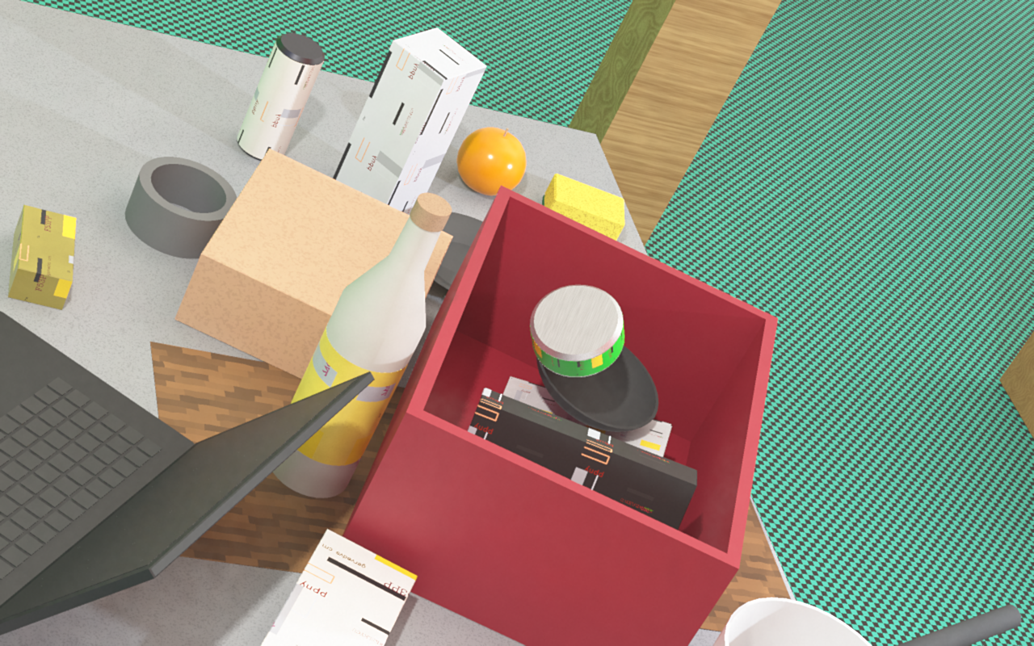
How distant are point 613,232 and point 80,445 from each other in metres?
0.792

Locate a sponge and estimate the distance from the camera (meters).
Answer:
(586,205), 2.325 meters

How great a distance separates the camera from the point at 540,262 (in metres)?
2.037

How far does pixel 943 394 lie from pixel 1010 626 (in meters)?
1.814

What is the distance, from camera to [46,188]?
6.585 feet

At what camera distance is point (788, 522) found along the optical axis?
3.184 m

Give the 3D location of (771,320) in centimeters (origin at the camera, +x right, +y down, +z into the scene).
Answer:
(24.8, -0.3, 202.6)

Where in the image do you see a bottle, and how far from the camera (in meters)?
[363, 345], 1.722 meters

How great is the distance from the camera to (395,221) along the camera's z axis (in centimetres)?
205.7

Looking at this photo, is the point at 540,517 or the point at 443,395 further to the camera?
the point at 443,395

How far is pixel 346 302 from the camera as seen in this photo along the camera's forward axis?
1.726m

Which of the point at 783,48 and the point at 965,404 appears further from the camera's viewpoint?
the point at 783,48

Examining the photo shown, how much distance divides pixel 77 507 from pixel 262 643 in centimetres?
19.7

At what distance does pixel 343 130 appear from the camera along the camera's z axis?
2.312m

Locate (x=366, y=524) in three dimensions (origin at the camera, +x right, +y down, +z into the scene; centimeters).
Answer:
(-12.6, 16.9, 174.6)

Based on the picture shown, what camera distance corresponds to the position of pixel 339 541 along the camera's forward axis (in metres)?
1.732

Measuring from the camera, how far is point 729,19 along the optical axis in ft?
10.722

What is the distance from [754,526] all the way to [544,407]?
0.812 ft

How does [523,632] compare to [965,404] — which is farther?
[965,404]
